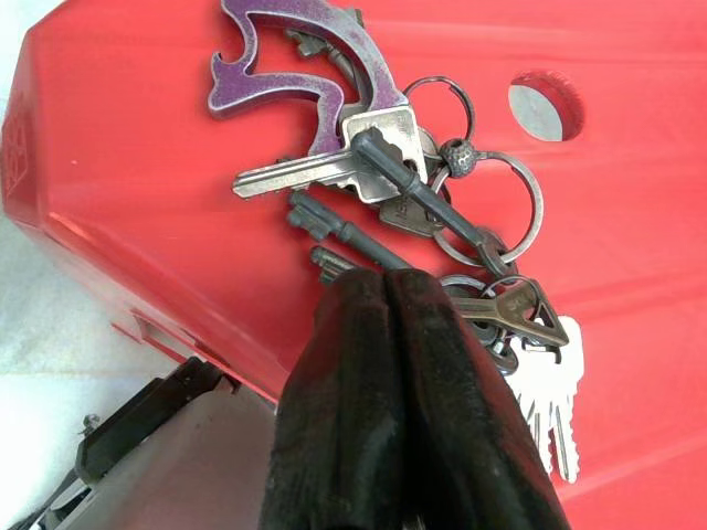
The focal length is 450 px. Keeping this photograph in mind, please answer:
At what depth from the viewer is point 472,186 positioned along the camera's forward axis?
0.13 metres

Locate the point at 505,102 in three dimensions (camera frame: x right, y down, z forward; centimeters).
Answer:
(4.8, -5.0, 14.3)

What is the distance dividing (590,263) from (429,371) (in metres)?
0.10

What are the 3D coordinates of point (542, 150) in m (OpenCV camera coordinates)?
(0.060, -0.035, 0.144)

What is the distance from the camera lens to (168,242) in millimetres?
104

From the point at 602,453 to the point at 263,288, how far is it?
106 mm

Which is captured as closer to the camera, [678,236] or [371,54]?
[371,54]

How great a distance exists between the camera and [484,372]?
0.06m

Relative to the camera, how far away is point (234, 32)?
0.12m

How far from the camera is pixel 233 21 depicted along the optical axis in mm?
119

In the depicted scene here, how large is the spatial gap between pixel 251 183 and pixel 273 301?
29mm

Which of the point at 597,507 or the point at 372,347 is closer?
the point at 372,347

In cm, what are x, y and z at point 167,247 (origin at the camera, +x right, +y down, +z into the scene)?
(-4.3, -0.3, 10.4)

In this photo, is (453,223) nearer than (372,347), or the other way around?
(372,347)

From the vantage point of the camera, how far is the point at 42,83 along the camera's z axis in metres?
0.10

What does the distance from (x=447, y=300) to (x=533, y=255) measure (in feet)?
0.20

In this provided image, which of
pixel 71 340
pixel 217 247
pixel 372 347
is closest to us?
pixel 372 347

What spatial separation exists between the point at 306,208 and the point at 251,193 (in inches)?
0.53

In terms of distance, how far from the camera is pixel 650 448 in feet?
0.44

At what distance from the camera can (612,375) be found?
134mm

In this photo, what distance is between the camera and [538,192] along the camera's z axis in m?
0.13

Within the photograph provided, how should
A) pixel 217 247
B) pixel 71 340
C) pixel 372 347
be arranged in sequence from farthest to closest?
pixel 71 340 > pixel 217 247 > pixel 372 347
